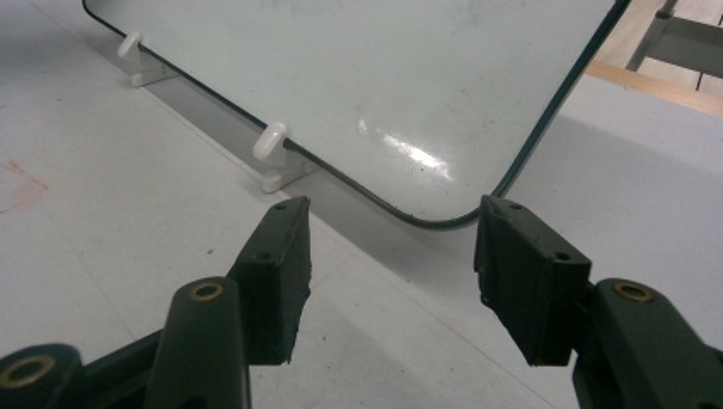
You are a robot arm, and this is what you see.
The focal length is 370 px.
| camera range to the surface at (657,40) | 1319 millimeters |
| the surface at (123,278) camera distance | 168 millimeters |
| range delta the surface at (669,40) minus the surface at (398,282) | 1148 millimeters |
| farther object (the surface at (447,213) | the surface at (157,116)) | the surface at (157,116) |
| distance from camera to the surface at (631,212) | 211 millimeters |
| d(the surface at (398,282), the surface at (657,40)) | 1673 millimeters |
